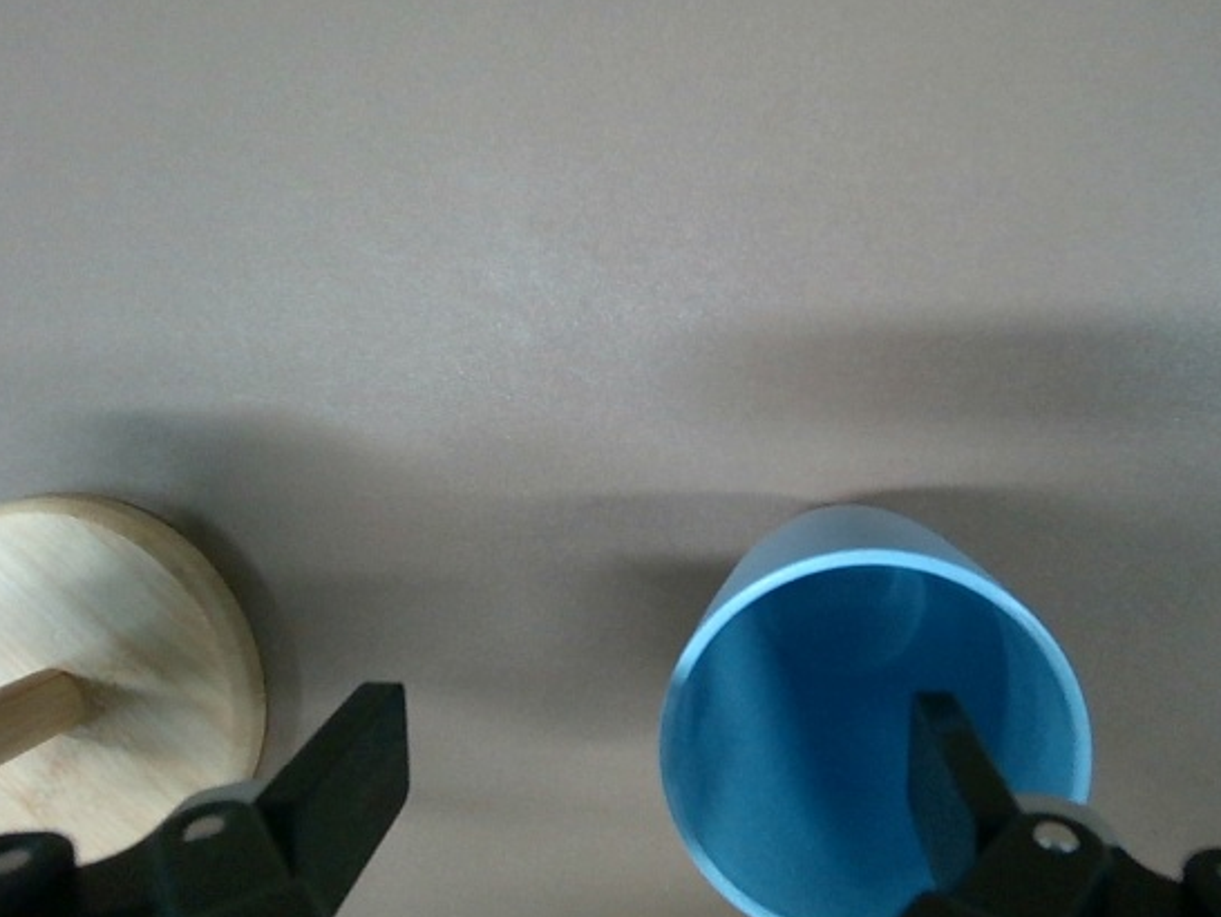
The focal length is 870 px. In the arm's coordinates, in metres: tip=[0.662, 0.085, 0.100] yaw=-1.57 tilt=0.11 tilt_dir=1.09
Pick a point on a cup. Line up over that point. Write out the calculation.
Cup: at (841, 761)
Going straight down, the gripper lands at: (659, 739)
Error right in the image ≈ 0.037 m
Error up in the image ≈ -0.032 m
Image right, in the arm's axes = (cos(yaw), sin(yaw)) = (cos(-1.57), sin(-1.57)) = (0.001, -1.000)
Image up, in the arm's axes = (-sin(yaw), cos(yaw)) = (1.000, 0.001)
Move = error right × image right + error up × image up = 0.037 × (0.001, -1.000) + (-0.032) × (1.000, 0.001) = (-0.032, -0.037) m
Goal = tip + move = (0.662, 0.085) + (-0.032, -0.037) = (0.630, 0.048) m
Length of the move = √((-0.032)² + (-0.037)²) = 0.049 m
Lined up before the move (within 0.02 m)? 0.049 ≥ 0.02, so no
